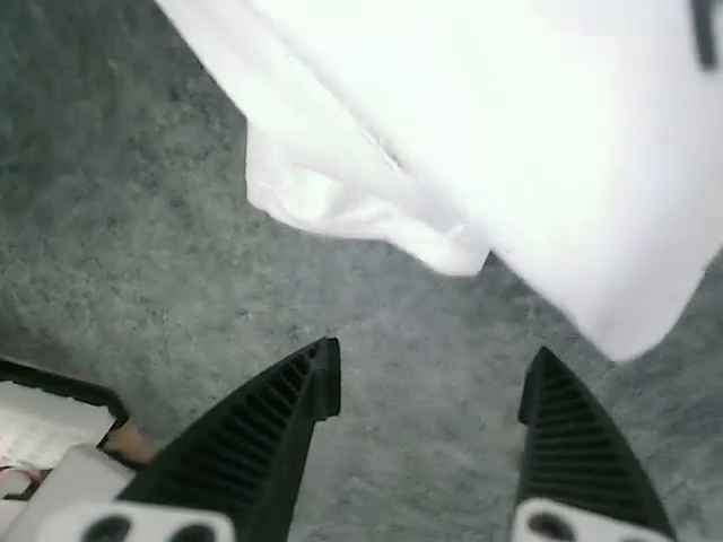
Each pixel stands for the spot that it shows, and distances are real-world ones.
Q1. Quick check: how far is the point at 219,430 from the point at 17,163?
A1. I get 14 centimeters.

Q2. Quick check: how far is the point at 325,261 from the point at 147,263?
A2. I get 7 centimeters.

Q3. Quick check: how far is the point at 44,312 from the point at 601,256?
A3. I get 22 centimeters.

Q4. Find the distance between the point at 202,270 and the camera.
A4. I'd estimate 19 centimeters.

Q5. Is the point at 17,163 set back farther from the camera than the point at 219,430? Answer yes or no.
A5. yes

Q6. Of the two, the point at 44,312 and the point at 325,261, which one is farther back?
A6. My answer is the point at 44,312.

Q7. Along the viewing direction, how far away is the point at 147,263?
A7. Roughly 19 centimeters from the viewpoint.

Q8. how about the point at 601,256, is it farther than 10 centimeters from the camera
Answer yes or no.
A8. yes

